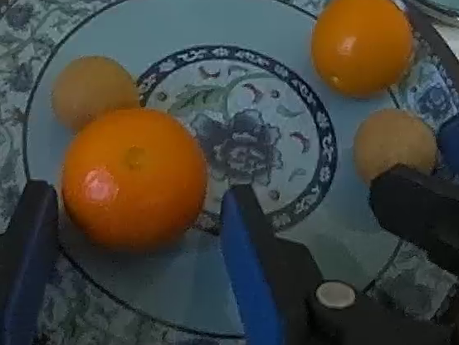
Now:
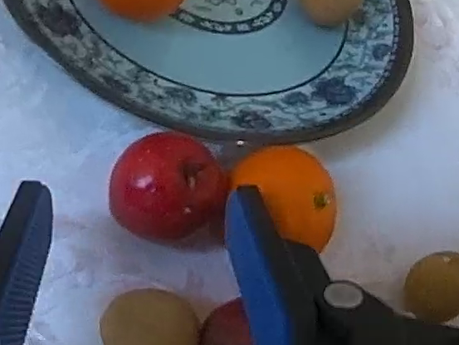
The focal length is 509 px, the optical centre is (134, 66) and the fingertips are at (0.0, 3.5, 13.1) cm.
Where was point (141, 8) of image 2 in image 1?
[137, 241]
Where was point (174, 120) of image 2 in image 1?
out of view
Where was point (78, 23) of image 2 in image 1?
[54, 257]
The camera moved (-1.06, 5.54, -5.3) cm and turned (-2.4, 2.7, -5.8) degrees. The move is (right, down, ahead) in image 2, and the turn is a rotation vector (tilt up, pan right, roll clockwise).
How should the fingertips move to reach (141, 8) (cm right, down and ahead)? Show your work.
Same point in image 1: (137, 241)
Lens distortion: small
Without the rotation = (137, 241) rotated by (2.4, -2.7, 5.8) degrees = (97, 216)
Parallax in y = 216 − 8 = 208 px
Pixels from centre = 216 − 66 = 150 px
Depth = (focal length × move down − pixels from centre × move ahead) ÷ parallax = (509 × 5.54 − 150 × (-5.3)) ÷ 208 = (2819.86 − (-795)) ÷ 208 = 3614.86 ÷ 208 = 17.4 cm
Right of the camera = (x − centre x) × depth ÷ focal length = (141 − 134) × 17.4 ÷ 509 = 0.2 cm
Down from the camera = (y − centre y) × depth ÷ focal length = (8 − 66) × 17.4 ÷ 509 = -2.0 cm
Offset = (right, down, depth) − fingertips = (0.2, -2.0, 17.4) − (0.0, 3.5, 13.1) = (0.2, -5.5, 4.3) cm
Between the fingers? no
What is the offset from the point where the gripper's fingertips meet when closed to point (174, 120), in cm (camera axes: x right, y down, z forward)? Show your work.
Same point in image 1: out of view, so can't triangulate
Depth by eye ≈ 14.5 cm
Right of the camera = (x − centre x) × depth ÷ focal length = (174 − 134) × 14.5 ÷ 509 = 1.1 cm
Down from the camera = (y − centre y) × depth ÷ focal length = (120 − 66) × 14.5 ÷ 509 = 1.5 cm
Offset = (right, down, depth) − fingertips = (1.1, 1.5, 14.5) − (0.0, 3.5, 13.1) = (1.1, -2.0, 1.4) cm
Between the fingers? no
